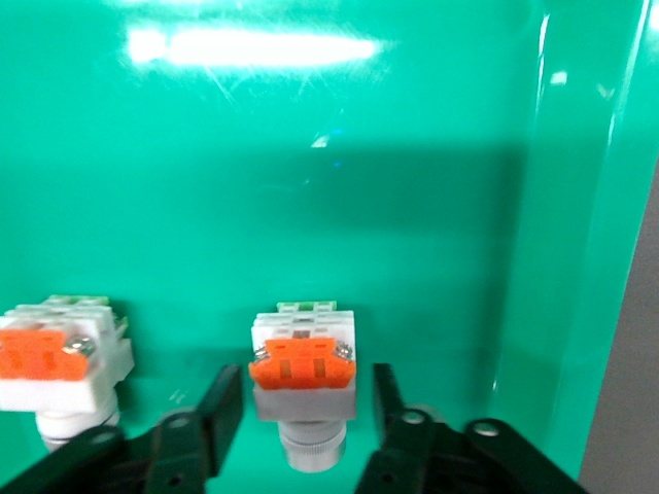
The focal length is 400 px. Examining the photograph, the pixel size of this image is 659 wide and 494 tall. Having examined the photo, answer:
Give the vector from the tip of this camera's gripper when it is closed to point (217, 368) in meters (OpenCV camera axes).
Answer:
(-0.040, -0.011, 0.010)

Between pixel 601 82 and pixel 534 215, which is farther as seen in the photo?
pixel 534 215

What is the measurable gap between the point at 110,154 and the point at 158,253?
1.58 inches

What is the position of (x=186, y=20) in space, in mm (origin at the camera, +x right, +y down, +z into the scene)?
(-48, -76, 129)

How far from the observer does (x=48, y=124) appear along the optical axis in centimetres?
14.2

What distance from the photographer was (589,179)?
0.118 m

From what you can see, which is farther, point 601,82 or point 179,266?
point 179,266

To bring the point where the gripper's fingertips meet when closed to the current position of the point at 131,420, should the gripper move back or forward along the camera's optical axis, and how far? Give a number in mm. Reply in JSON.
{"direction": "forward", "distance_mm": 22}

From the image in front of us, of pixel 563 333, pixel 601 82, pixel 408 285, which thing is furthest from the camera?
pixel 408 285

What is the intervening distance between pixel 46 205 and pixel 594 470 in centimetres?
26.5

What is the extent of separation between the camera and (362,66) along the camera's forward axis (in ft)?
0.433

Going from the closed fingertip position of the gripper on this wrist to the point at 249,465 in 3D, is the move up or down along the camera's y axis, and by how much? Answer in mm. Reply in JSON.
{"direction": "down", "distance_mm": 42}

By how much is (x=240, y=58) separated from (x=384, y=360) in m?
0.129

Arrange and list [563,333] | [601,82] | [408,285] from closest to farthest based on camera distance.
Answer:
[601,82] < [563,333] < [408,285]

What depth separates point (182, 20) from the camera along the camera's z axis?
5.10 inches

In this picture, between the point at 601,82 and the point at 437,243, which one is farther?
the point at 437,243

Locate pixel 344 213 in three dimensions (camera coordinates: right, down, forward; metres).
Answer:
(0.004, -0.014, 0.149)

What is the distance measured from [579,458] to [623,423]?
5.1 cm

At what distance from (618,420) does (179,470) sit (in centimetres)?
18.6

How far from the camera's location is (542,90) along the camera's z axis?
0.131 m

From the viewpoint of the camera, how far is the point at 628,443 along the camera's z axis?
0.180 m

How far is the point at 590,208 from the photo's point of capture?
0.390 feet

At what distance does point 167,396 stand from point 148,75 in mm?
135

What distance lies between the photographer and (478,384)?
0.561 ft

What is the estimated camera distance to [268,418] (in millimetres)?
146

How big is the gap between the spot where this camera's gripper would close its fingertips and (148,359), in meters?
0.073

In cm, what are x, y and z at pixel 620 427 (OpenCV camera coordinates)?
(12.9, 7.9, 17.7)
